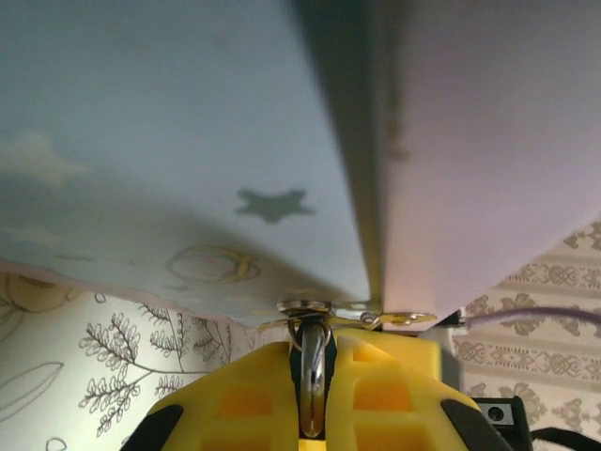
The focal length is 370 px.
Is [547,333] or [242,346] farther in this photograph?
[547,333]

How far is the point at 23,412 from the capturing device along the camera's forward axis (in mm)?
82

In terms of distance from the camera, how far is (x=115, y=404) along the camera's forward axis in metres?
0.109

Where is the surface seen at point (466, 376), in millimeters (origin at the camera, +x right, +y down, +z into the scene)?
(266, 245, 593)

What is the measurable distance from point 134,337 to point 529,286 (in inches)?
25.70

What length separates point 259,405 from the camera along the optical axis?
0.218 feet

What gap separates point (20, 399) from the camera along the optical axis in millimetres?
80

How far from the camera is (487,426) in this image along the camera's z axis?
5.7 centimetres

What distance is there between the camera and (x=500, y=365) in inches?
23.13

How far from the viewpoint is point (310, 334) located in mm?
80

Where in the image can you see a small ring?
[306,305]

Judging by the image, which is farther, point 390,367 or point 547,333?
point 547,333

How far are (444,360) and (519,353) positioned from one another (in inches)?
22.45

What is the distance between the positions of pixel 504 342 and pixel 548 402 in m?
0.104

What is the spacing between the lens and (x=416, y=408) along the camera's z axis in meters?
0.062

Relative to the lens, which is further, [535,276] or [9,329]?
[535,276]

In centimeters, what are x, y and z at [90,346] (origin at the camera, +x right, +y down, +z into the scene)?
(-5.8, 3.3, 9.9)

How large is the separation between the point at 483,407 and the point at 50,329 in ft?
0.531
